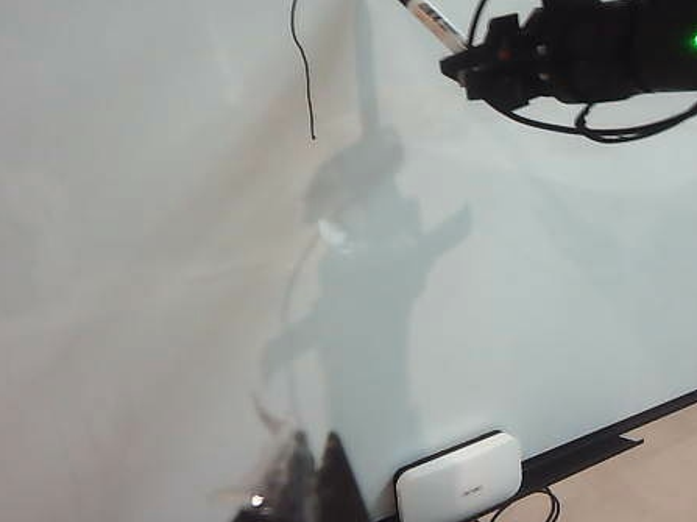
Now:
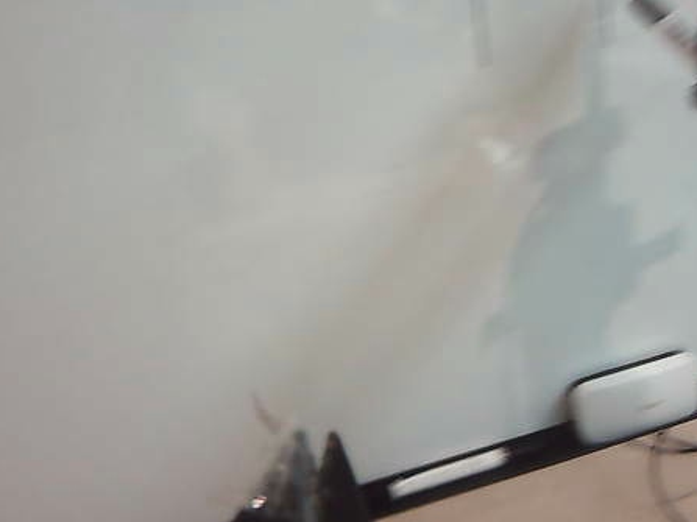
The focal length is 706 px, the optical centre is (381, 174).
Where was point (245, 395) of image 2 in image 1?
[27, 508]
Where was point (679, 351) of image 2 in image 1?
[497, 431]
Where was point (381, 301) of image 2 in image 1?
[195, 390]
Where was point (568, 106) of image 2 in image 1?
[392, 184]
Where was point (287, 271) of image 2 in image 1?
[86, 359]
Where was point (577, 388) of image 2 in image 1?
[403, 475]
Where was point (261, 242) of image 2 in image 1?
[55, 325]
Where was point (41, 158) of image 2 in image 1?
out of view
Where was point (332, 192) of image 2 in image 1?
[144, 268]
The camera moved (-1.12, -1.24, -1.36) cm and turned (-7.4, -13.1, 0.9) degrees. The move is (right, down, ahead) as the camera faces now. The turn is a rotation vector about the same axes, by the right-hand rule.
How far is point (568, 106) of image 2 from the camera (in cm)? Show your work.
Match in image 1: (392, 184)
Lens distortion: small
With the camera's turn undone = (392, 184) rotated by (7.4, 13.1, -0.9) degrees = (557, 89)
Parallax in y = 89 - 106 = -17 px
Pixels from centre = 89 - 174 = -85 px
Depth = (focal length · move down - pixels from centre · move ahead) / parallax = (706 · (-1.24) - (-85) · (-1.36)) / (-17) = (-875.44 - 115.6) / (-17) = -991.04 / (-17) = 58.3 cm
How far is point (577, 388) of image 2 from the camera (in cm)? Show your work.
Match in image 1: (403, 475)
Lens distortion: small
With the camera's turn undone = (403, 475) rotated by (7.4, 13.1, -0.9) degrees = (568, 379)
Parallax in x = 568 - 577 = -9 px, too small to triangulate
Depth by eye ≈ 65.6 cm
